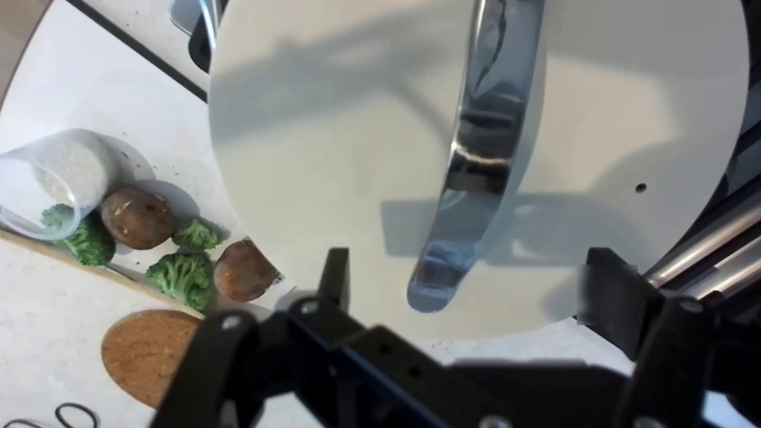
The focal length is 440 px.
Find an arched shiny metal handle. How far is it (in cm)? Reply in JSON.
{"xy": [482, 149], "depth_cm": 14.3}
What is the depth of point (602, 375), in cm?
9.2
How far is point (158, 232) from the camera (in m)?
0.341
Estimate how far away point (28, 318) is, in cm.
48.1
